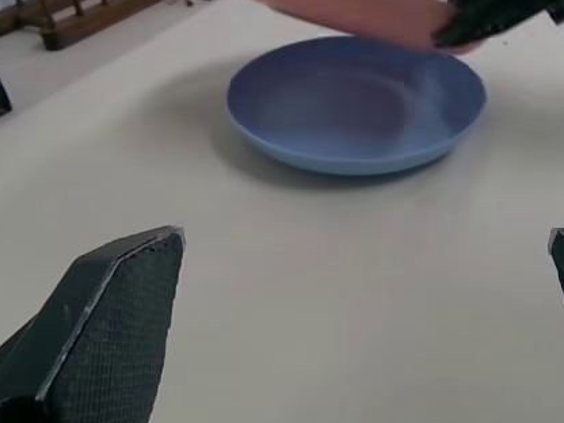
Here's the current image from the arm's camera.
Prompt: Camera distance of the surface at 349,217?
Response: It's 11.9 inches away.

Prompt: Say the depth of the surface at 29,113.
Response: The depth is 17.2 inches.

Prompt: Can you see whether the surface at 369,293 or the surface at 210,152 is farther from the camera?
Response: The surface at 210,152, by depth.

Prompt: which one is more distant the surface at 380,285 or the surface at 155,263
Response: It would be the surface at 380,285.

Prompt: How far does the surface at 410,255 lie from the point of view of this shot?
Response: Roughly 10.9 inches.

